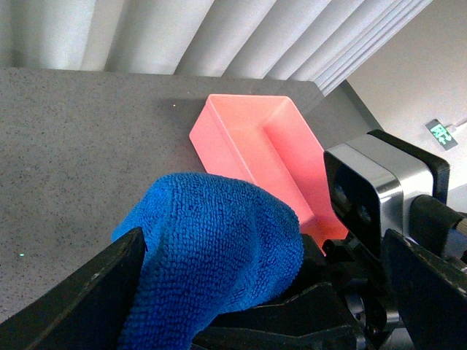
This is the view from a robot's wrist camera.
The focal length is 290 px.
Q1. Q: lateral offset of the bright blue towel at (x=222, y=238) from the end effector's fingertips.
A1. 13 millimetres to the left

